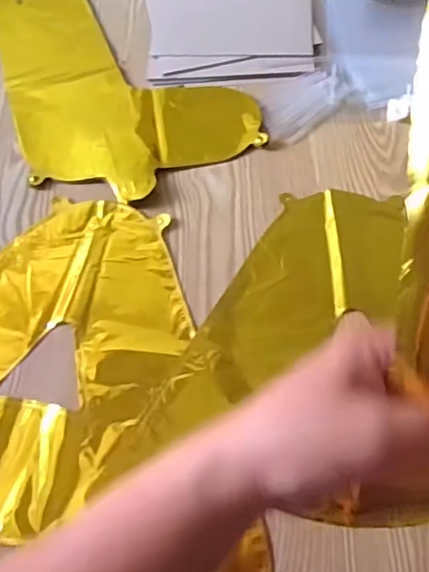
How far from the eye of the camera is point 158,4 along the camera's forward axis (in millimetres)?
656

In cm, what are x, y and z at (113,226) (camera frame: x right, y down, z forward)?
(-9.5, -5.8, 51.0)

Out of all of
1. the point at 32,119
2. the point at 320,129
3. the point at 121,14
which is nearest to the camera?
the point at 320,129

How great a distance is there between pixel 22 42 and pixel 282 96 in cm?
33.9

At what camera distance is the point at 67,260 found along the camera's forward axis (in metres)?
0.501

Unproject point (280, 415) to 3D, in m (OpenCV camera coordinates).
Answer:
(0.029, 0.054, 0.228)

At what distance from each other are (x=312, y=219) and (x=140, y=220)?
16.5 centimetres

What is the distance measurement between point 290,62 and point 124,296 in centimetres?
33.3

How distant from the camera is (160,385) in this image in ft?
1.432

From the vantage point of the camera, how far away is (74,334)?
464 mm

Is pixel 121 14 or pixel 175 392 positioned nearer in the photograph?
pixel 175 392

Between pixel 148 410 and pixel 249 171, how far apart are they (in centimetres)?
24.8

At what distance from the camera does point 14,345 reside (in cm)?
48.6

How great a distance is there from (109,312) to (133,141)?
0.641 ft

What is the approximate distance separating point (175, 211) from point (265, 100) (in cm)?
17.0

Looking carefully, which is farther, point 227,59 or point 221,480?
point 227,59

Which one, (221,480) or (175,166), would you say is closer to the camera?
(221,480)

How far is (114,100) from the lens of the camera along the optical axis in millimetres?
593

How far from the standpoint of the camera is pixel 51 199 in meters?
0.539

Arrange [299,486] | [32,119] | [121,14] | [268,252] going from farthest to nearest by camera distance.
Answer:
[121,14] → [32,119] → [268,252] → [299,486]

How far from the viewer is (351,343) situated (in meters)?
0.235

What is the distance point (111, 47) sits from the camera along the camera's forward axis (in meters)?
0.638

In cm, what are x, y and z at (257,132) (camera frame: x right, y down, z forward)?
(4.6, -16.3, 53.9)
